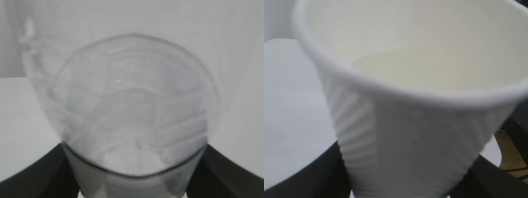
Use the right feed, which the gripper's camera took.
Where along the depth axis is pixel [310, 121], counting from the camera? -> 342mm
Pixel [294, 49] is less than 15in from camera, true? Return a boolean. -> false
